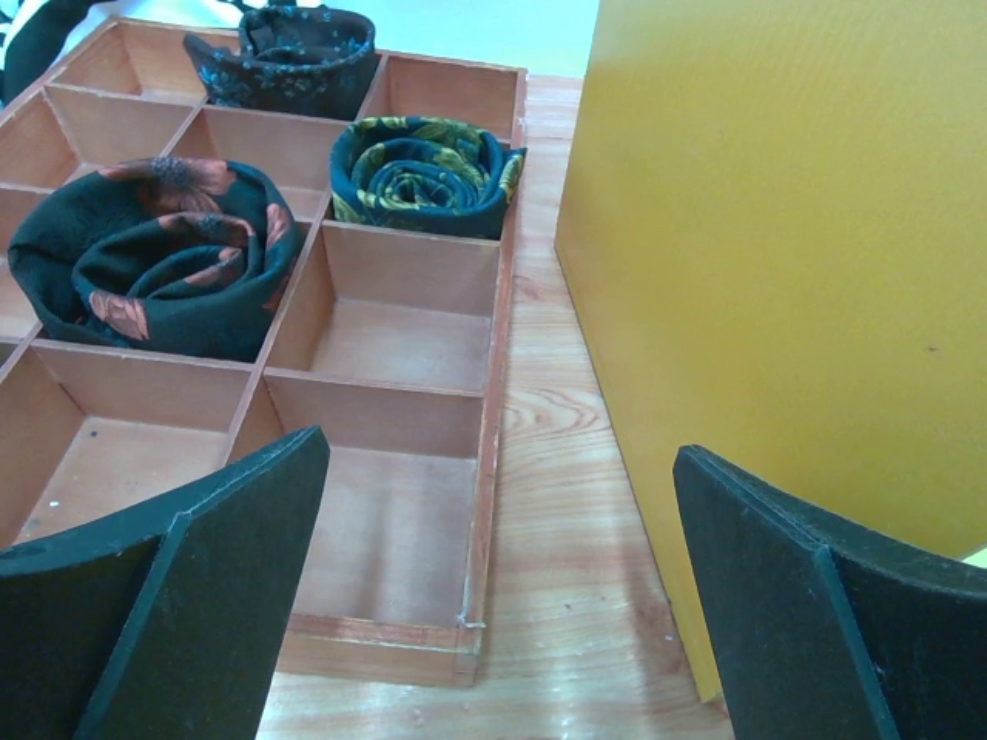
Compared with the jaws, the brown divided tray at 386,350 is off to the left.
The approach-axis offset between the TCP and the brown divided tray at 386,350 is 10.9 centimeters.
